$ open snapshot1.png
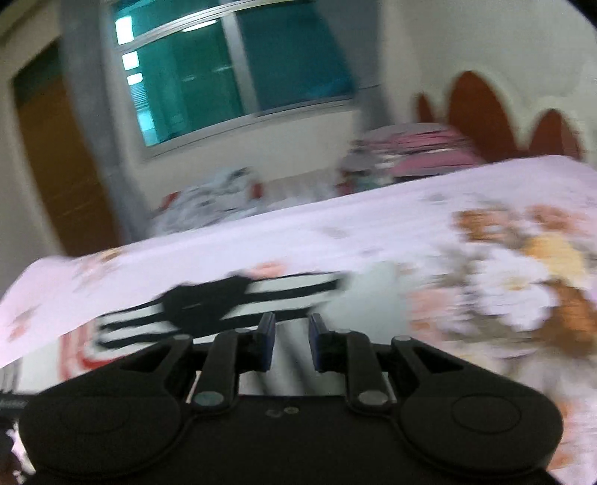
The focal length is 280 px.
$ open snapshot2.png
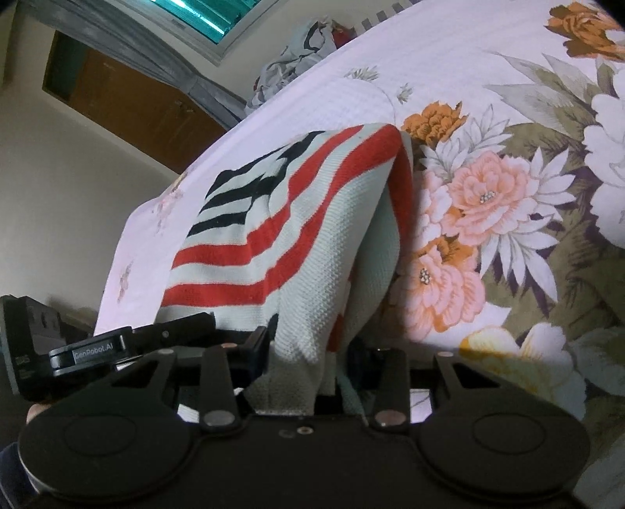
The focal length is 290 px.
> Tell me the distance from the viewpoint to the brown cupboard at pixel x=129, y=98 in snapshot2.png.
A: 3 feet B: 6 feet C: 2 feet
B
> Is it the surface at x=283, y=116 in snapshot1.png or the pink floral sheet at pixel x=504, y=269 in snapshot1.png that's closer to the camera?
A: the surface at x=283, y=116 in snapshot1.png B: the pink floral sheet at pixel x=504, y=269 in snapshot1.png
B
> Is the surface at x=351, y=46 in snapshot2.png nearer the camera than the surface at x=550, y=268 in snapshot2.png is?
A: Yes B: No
B
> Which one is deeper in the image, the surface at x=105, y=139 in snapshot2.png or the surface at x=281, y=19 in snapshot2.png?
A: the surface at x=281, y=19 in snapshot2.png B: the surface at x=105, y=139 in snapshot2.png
B
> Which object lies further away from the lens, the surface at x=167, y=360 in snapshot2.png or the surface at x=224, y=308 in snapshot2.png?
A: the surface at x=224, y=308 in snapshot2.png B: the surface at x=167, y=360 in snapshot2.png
A
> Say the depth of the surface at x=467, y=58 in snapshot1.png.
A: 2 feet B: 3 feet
B
